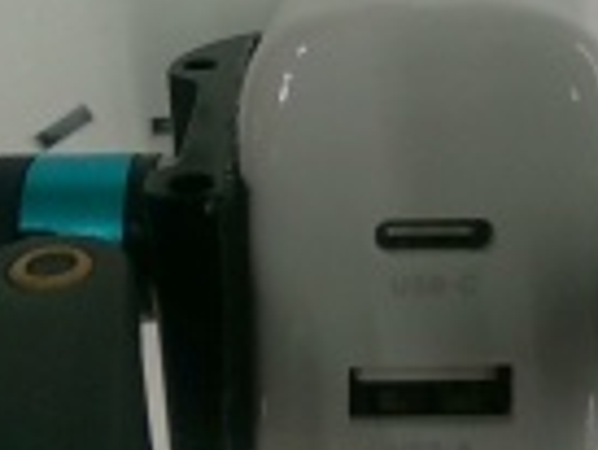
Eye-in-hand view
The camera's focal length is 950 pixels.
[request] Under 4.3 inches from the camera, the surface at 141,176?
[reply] yes
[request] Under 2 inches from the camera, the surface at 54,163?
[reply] no
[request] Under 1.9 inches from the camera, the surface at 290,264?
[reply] no
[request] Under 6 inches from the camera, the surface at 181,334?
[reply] yes
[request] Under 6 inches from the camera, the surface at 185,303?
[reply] yes
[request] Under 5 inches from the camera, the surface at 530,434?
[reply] yes
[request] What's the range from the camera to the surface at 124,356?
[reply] around 2.5 inches
